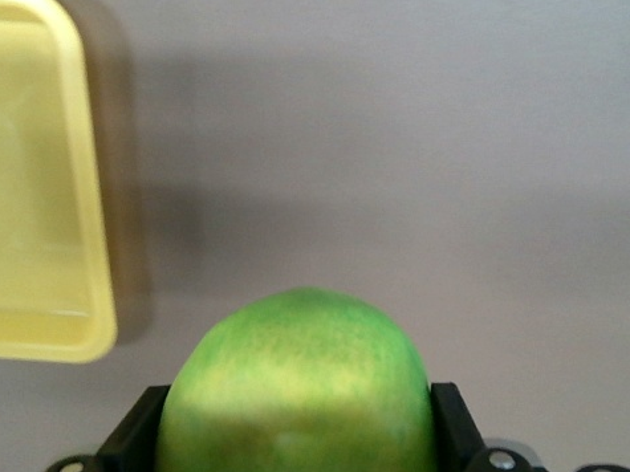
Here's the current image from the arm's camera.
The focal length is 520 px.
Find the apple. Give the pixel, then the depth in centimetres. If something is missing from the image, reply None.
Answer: (297,409), 12.6 cm
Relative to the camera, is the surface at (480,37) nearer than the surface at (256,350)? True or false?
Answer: false
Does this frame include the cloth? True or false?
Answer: false
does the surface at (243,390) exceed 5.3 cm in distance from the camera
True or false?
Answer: true
